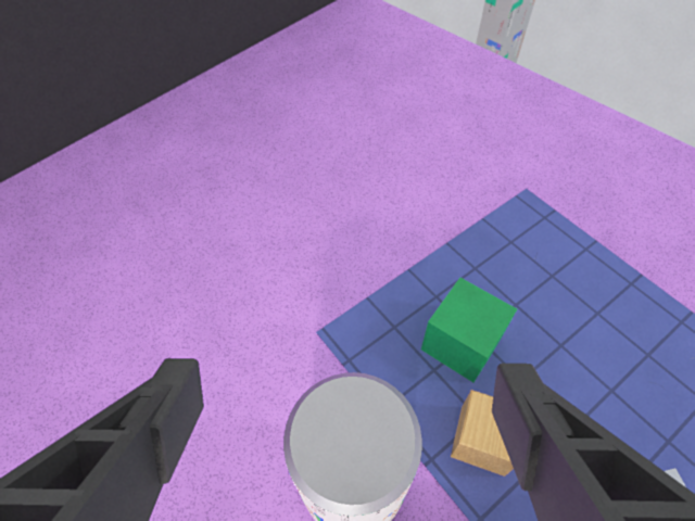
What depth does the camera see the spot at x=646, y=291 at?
about 43.3 centimeters
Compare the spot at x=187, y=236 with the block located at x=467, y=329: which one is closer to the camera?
the block located at x=467, y=329
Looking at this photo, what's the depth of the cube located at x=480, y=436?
about 32.6 centimeters
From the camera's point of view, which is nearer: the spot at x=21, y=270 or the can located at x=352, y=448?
the can located at x=352, y=448
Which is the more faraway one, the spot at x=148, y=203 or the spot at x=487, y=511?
the spot at x=148, y=203
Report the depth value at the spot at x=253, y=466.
about 35.6 centimeters
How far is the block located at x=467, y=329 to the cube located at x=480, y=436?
about 7.5 centimeters
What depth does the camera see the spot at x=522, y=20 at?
about 185.8 centimeters
